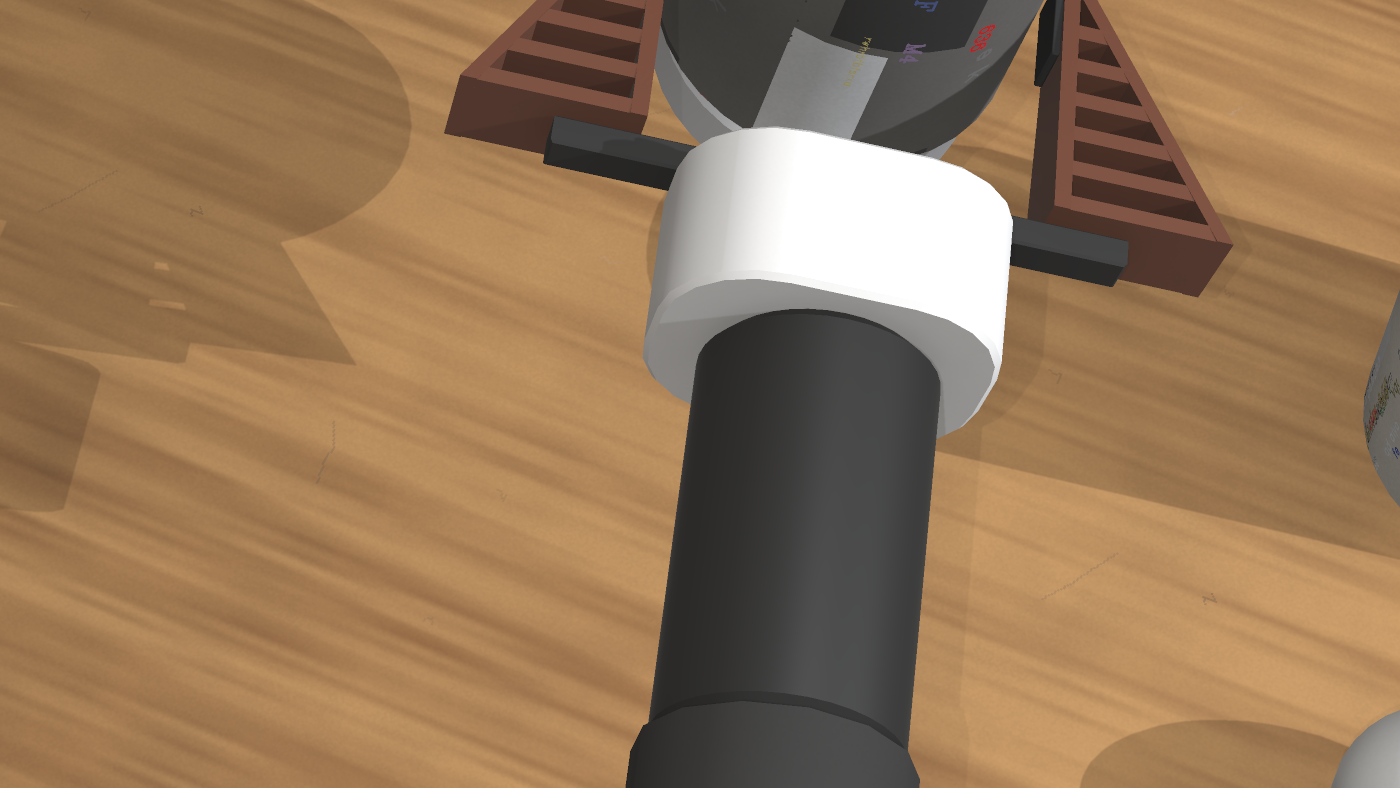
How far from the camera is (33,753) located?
0.722 m

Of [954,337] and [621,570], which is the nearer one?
[954,337]

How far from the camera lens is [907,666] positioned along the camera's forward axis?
580mm

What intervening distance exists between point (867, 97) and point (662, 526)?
13.2 cm

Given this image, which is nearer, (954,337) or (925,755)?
(954,337)

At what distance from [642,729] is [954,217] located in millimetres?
110

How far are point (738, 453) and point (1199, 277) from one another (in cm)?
11.2

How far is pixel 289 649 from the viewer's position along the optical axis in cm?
73.4

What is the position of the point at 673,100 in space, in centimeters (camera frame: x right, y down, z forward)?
(-0.5, -5.9, 69.3)

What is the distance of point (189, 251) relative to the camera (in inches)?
30.79

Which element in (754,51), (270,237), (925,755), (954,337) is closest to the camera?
(954,337)

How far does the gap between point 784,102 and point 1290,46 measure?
0.638 ft

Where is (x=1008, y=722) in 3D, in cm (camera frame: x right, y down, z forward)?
(6.5, 6.9, 72.7)

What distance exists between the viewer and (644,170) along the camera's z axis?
0.629 metres

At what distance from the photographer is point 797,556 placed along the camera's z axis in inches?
22.61

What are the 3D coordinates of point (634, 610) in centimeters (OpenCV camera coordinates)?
(-1.4, 4.6, 73.9)

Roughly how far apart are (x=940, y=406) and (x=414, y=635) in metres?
0.159

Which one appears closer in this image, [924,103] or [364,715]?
[924,103]

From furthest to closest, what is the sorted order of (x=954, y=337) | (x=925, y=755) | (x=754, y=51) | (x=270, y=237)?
(x=270, y=237) > (x=925, y=755) > (x=754, y=51) > (x=954, y=337)

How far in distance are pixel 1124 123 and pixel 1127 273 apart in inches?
1.12

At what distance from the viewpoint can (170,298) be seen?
776mm

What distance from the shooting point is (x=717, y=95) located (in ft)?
2.205

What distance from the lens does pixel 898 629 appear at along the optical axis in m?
0.579
